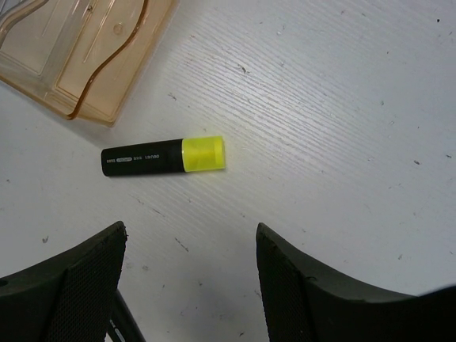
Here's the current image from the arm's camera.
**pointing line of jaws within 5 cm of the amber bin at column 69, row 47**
no

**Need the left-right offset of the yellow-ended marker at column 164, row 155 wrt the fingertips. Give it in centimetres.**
2.6 cm to the left

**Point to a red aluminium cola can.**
This image doesn't seem to have a red aluminium cola can in it.

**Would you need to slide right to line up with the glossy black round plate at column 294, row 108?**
I don't see the glossy black round plate anywhere in the frame.

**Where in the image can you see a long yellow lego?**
I can't find the long yellow lego in this picture.

